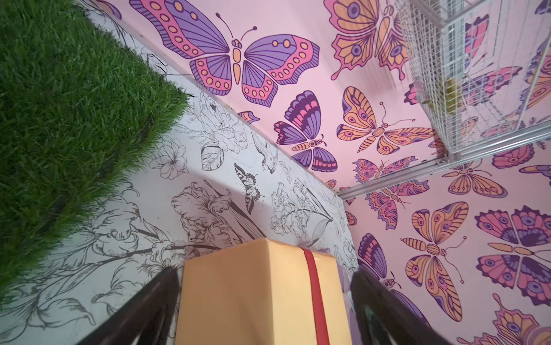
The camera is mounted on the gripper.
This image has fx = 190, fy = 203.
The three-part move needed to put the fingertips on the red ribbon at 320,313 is 5.4 cm to the right, 11.8 cm down and 4.8 cm forward.
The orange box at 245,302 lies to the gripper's left.
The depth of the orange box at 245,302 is 16.8 cm.
